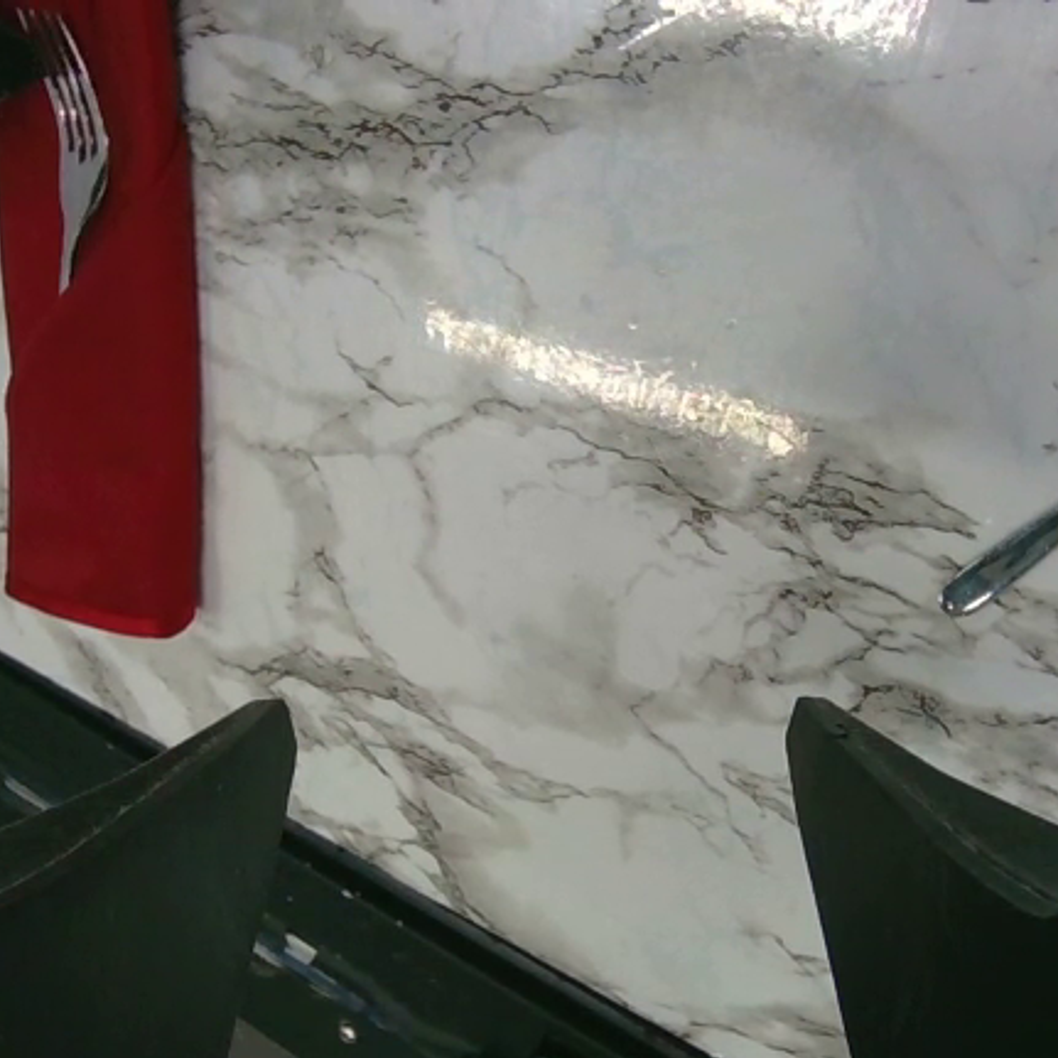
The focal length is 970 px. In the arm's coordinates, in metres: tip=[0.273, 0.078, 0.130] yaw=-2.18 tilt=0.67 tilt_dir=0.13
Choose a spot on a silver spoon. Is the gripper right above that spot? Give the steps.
Silver spoon: at (975, 587)
Where the gripper would land: (769, 515)
Error right in the picture ≈ 0.051 m
Error up in the picture ≈ -0.011 m
Picture right, in the arm's axes = (cos(yaw), sin(yaw)) = (cos(-2.18), sin(-2.18)) = (-0.572, -0.820)
Picture up, in the arm's axes = (-sin(yaw), cos(yaw)) = (0.820, -0.572)
Move = error right * picture right + error up * picture up = 0.051 * (-0.572, -0.820) + (-0.011) * (0.820, -0.572) = (-0.038, -0.036) m
Target = tip + move = (0.273, 0.078) + (-0.038, -0.036) = (0.235, 0.042) m
Distance to move = sqrt((-0.038)^2 + (-0.036)^2) = 0.052 m
Lined up (within 0.02 m)? 0.052 >= 0.02, so no
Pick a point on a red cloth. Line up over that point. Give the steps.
Red cloth: at (104, 391)
Where the gripper would land: (769, 515)
Error right in the picture ≈ -0.218 m
Error up in the picture ≈ 0.019 m
Picture right, in the arm's axes = (cos(yaw), sin(yaw)) = (cos(-2.18), sin(-2.18)) = (-0.572, -0.820)
Picture up, in the arm's axes = (-sin(yaw), cos(yaw)) = (0.820, -0.572)
Move = error right * picture right + error up * picture up = -0.218 * (-0.572, -0.820) + 0.019 * (0.820, -0.572) = (0.140, 0.168) m
Target = tip + move = (0.273, 0.078) + (0.140, 0.168) = (0.413, 0.246) m
Distance to move = sqrt(0.140^2 + 0.168^2) = 0.219 m
Lined up before the move (within 0.02 m)? 0.219 >= 0.02, so no
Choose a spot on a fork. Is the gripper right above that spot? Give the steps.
Fork: at (82, 128)
Where the gripper would land: (769, 515)
Error right in the picture ≈ -0.211 m
Error up in the picture ≈ 0.096 m
Picture right, in the arm's axes = (cos(yaw), sin(yaw)) = (cos(-2.18), sin(-2.18)) = (-0.572, -0.820)
Picture up, in the arm's axes = (-sin(yaw), cos(yaw)) = (0.820, -0.572)
Move = error right * picture right + error up * picture up = -0.211 * (-0.572, -0.820) + 0.096 * (0.820, -0.572) = (0.199, 0.118) m
Target = tip + move = (0.273, 0.078) + (0.199, 0.118) = (0.472, 0.196) m
Distance to move = sqrt(0.199^2 + 0.118^2) = 0.231 m
Lined up (within 0.02 m)? 0.231 >= 0.02, so no
